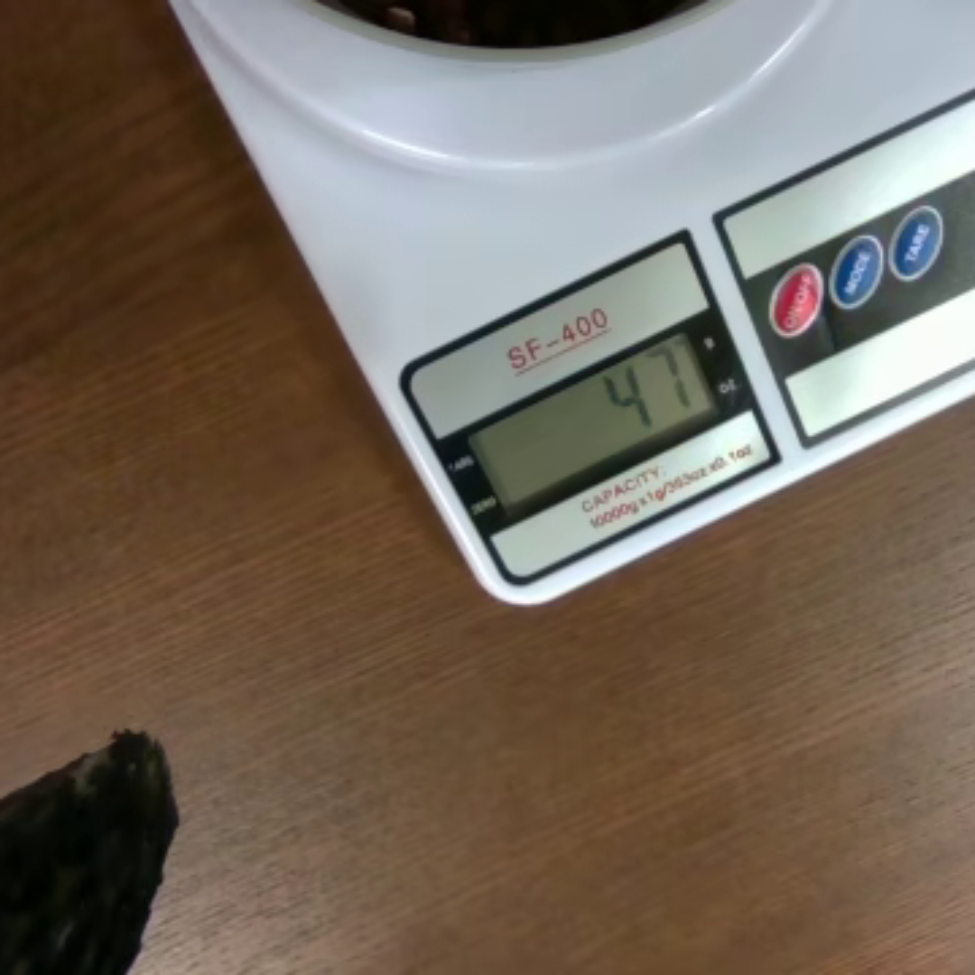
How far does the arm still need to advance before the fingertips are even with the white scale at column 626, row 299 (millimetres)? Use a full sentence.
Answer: Counting only the direction the gripper points, the white scale at column 626, row 299 is ahead of the jaw tips by 112 millimetres.
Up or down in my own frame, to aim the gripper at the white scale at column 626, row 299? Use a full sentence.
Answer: To aim directly at the white scale at column 626, row 299, the end effector must shift, in its own frame, up.
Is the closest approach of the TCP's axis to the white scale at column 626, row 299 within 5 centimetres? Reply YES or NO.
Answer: YES.
